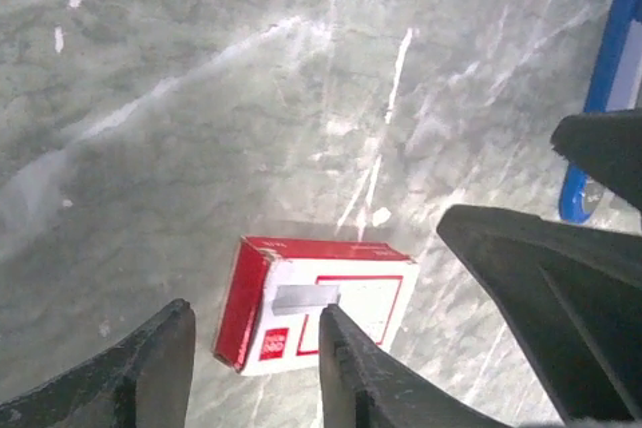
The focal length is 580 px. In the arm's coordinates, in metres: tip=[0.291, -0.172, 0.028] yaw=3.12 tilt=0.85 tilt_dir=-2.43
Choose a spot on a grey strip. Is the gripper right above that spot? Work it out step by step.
Grey strip: at (308, 298)
Where the gripper would land: (204, 282)
Gap right in the picture: about 0.026 m
Gap up in the picture: about -0.007 m
Picture right, in the arm's axes = (cos(yaw), sin(yaw)) = (cos(3.12), sin(3.12)) = (-1.000, 0.022)
Picture up, in the arm's axes = (-sin(yaw), cos(yaw)) = (-0.022, -1.000)
Move = gap right * picture right + gap up * picture up = 0.026 * (-1.000, 0.022) + (-0.007) * (-0.022, -1.000) = (-0.026, 0.008) m
New position = tip + move = (0.291, -0.172) + (-0.026, 0.008) = (0.265, -0.164) m
Distance to move = sqrt((-0.026)^2 + 0.008^2) = 0.027 m
Lined up (within 0.02 m)? 0.027 >= 0.02, so no
